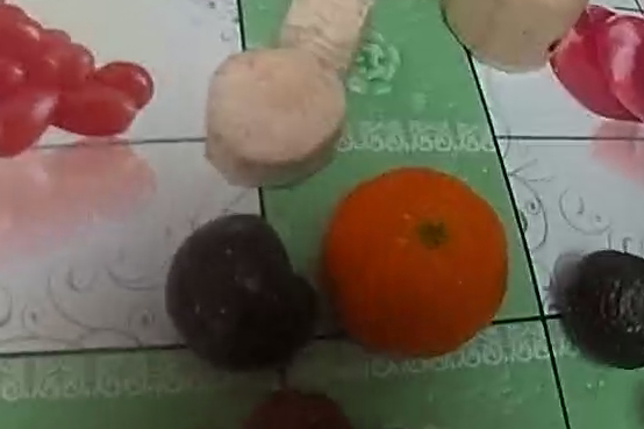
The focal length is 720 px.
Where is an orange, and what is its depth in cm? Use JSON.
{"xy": [414, 251], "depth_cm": 11.9}
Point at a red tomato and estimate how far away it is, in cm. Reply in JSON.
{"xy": [14, 126], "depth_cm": 14.8}
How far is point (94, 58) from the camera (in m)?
0.158
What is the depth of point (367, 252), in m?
0.121
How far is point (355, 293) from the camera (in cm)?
12.3
